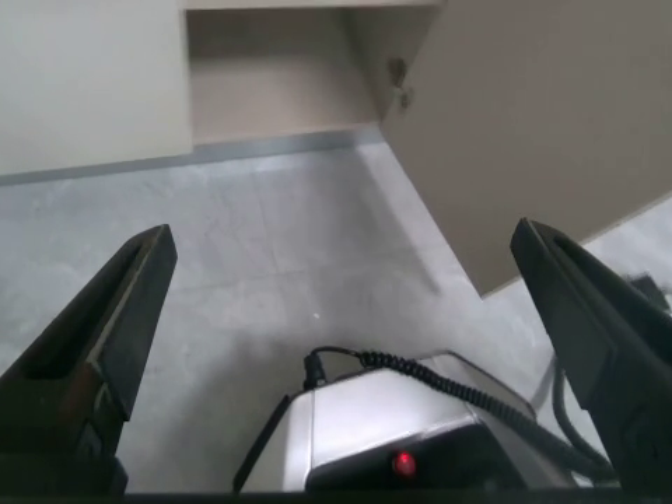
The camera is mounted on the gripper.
In terms of distance to the camera, between the spot at pixel x=172, y=396 and the spot at pixel x=508, y=303 the larger belongs to the spot at pixel x=508, y=303.
The photo places the spot at pixel x=280, y=90 at a depth of 33.8 inches.
Looking through the camera, the spot at pixel x=80, y=233 is about 31.4 inches away.
The spot at pixel x=478, y=254 is at a depth of 28.0 inches.
As far as I can tell, the spot at pixel x=203, y=471 is 27.9 inches from the camera.
The distance from the camera to the spot at pixel x=661, y=165 is 17.3 inches.
Going straight from the spot at pixel x=661, y=165 to the spot at pixel x=80, y=233 covers 33.3 inches.
